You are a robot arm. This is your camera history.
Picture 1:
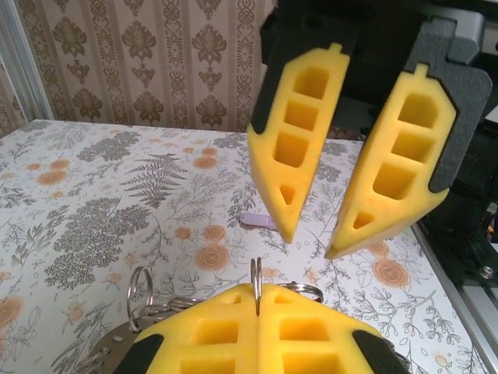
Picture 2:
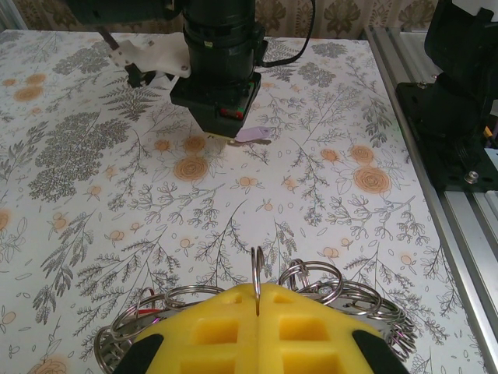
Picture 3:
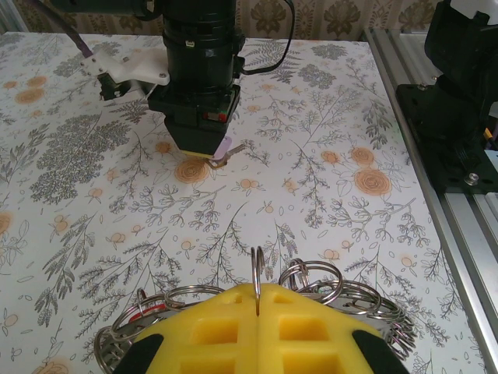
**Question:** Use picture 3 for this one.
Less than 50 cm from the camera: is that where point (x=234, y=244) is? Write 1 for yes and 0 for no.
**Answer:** 1

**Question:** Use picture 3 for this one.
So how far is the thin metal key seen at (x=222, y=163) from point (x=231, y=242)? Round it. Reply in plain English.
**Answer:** Roughly 11 cm in a straight line.

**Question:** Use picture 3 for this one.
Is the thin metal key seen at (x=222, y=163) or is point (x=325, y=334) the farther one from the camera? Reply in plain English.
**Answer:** The thin metal key seen at (x=222, y=163) lies farther out.

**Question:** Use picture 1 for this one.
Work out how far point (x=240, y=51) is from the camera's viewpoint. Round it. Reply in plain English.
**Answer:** Approximately 60 cm.

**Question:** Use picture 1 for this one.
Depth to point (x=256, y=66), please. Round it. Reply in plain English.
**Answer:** 61 cm.

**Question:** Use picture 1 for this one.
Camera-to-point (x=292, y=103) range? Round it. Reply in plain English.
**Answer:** I'd say 10 cm.

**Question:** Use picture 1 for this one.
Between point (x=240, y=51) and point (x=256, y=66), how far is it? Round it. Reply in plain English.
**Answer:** Best guess: 4 cm.

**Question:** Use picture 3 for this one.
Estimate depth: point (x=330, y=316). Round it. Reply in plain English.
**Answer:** Around 7 cm.

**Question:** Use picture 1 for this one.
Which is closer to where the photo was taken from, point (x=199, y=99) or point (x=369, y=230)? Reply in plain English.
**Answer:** The nearer one is point (x=369, y=230).

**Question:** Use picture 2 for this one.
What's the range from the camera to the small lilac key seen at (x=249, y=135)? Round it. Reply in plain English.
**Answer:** It's 38 cm away.

